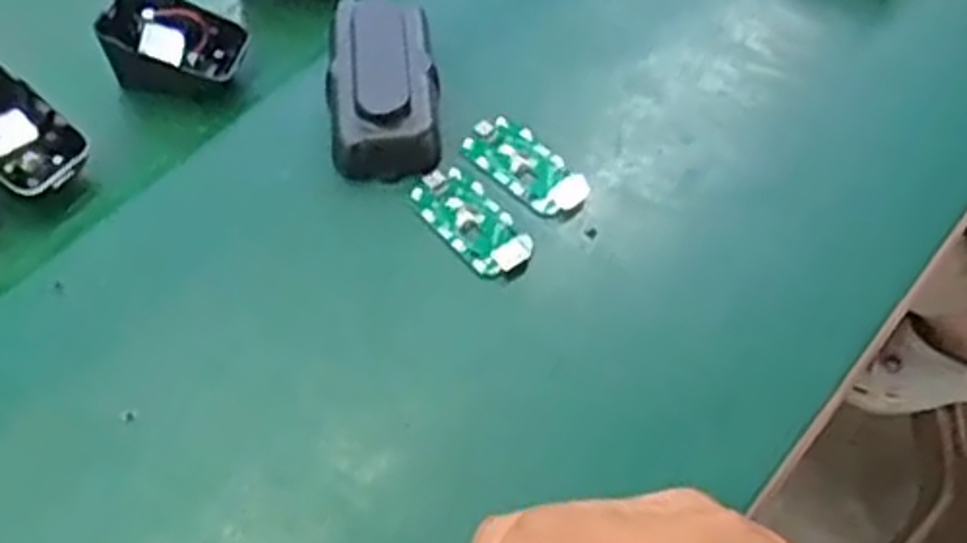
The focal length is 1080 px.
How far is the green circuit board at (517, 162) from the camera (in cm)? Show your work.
Opposite edges: (474, 126), (580, 212)
True size ≈ 6.3 cm
Size in pixels = √((580 - 474)² + (212 - 126)²) = 136 px
Distance from the camera = focal length × true size / size in pixels = 1080 × 6.3 / 136 = 50.0 cm
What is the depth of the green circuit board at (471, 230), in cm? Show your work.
Opposite edges: (427, 176), (520, 275)
True size ≈ 6.1 cm
Size in pixels = √((520 - 427)² + (275 - 176)²) = 136 px
Distance from the camera = focal length × true size / size in pixels = 1080 × 6.1 / 136 = 48.4 cm
